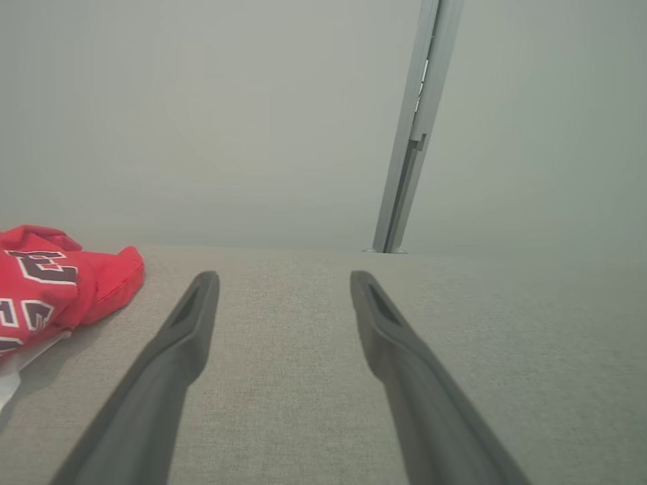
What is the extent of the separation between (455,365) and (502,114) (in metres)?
0.605

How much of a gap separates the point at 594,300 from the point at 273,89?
1.920ft

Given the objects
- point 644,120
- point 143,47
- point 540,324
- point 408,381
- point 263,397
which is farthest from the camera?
point 644,120

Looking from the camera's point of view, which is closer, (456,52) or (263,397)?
(263,397)

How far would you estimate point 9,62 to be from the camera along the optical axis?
533 millimetres

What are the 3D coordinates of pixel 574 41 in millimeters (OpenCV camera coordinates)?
(467, -375, 650)

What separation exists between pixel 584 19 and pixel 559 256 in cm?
49.2

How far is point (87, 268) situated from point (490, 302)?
0.397 meters

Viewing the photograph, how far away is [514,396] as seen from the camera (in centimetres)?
25.0

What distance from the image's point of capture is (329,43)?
1.983 feet

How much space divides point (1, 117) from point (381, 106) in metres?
0.736

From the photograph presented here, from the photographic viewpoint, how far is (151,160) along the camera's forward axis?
2.104 ft

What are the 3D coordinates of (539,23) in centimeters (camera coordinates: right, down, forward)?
(39.2, -39.9, 63.4)

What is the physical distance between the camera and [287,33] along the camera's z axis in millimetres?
588

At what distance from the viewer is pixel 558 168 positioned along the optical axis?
74.7cm

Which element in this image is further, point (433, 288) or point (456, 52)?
point (456, 52)

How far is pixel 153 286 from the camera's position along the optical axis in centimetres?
32.3

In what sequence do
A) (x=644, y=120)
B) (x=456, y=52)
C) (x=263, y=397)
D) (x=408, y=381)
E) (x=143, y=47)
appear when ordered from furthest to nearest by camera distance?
(x=644, y=120) → (x=456, y=52) → (x=143, y=47) → (x=263, y=397) → (x=408, y=381)

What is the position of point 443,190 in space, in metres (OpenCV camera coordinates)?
(0.259, -0.111, 0.753)

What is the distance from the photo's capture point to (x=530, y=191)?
766 mm

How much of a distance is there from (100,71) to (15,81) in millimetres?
167

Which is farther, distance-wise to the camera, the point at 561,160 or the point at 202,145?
the point at 561,160

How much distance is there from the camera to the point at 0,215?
2.107 ft
